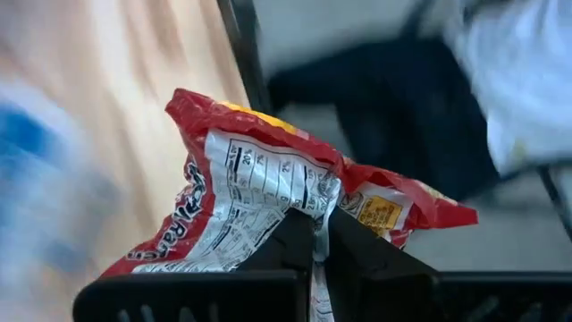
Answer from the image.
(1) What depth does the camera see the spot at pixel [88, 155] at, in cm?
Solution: 27.2 cm
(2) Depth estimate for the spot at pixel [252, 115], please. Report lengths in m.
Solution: 0.098 m
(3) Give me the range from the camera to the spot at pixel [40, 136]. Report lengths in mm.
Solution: 265 mm
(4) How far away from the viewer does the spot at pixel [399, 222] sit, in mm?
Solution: 109 mm
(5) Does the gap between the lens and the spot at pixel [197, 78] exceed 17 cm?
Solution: Yes
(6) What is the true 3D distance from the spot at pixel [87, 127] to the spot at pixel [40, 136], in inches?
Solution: 1.5 in
